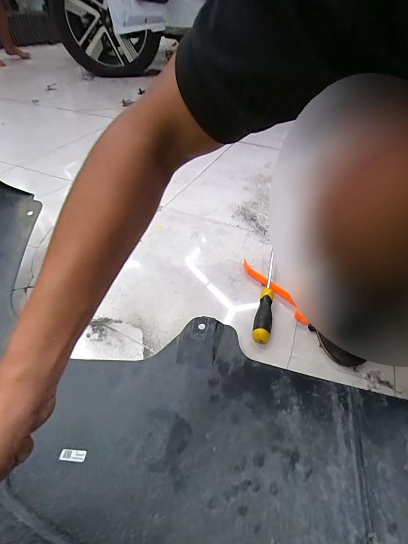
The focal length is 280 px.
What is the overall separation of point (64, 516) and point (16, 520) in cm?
4.4

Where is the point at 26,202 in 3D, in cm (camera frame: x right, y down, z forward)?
(-37.7, -14.8, 59.1)

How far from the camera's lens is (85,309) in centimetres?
24.2

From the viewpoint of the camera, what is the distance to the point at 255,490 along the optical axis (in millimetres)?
340

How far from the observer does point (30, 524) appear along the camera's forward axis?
0.922 ft

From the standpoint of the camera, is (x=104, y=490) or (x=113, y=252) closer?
(x=113, y=252)

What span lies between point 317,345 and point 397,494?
212 mm

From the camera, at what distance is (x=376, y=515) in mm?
326

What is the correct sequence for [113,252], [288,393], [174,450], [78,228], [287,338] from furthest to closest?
[287,338] > [288,393] > [174,450] > [113,252] > [78,228]

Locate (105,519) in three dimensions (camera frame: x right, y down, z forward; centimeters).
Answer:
(-10.9, 27.3, 30.6)

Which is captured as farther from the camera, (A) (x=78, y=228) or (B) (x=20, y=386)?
(A) (x=78, y=228)

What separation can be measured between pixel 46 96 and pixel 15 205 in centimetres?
163.3

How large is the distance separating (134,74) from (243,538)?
246.5cm

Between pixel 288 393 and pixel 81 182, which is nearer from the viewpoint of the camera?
pixel 81 182

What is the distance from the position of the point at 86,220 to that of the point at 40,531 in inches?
12.34

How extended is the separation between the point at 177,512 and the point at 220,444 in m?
0.088

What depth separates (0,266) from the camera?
52.4 centimetres

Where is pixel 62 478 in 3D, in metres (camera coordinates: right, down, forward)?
(-0.168, 0.247, 0.331)

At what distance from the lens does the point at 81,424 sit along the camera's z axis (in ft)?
1.250

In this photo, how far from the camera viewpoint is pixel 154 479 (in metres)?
0.343

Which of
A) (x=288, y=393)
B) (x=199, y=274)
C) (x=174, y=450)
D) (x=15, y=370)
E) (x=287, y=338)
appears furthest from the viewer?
(x=199, y=274)

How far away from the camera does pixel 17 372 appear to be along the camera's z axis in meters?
0.201

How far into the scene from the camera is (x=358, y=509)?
32.9cm
